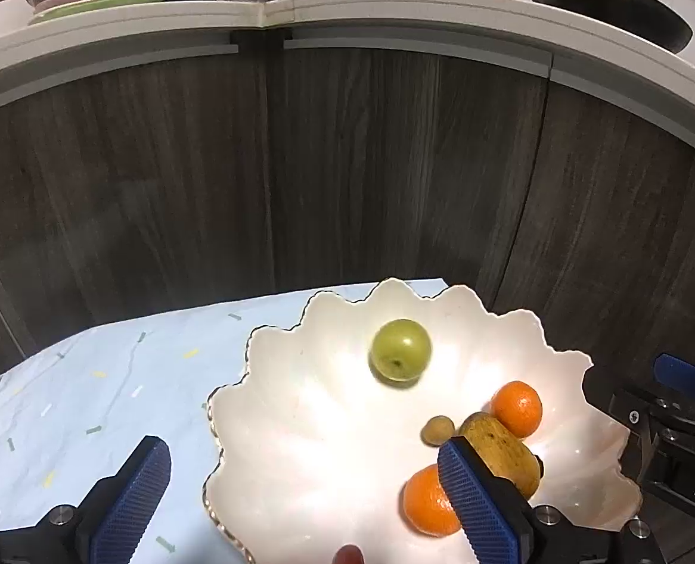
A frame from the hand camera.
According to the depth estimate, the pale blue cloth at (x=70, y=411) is 234 mm from the camera.
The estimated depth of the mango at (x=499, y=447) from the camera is 208 mm.
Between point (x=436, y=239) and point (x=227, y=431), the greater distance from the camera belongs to point (x=436, y=239).
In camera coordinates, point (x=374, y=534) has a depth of 187 mm.
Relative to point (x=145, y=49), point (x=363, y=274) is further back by 232 mm.
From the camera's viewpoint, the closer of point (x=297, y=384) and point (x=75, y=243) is point (x=297, y=384).
